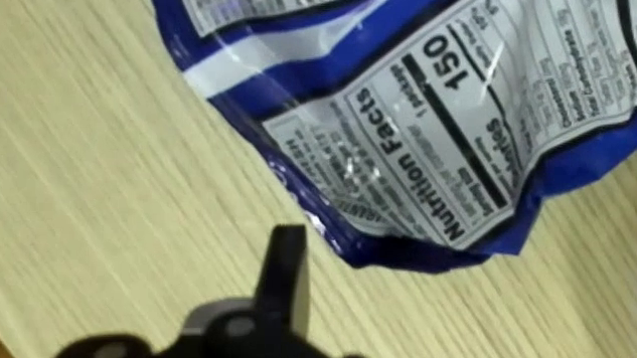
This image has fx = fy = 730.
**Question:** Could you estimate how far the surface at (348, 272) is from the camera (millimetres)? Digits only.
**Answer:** 240

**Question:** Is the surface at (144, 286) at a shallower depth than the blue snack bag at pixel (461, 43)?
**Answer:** No.

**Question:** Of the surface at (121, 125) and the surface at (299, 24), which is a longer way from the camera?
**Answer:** surface at (121, 125)

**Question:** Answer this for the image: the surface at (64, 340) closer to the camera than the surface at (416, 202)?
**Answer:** No.

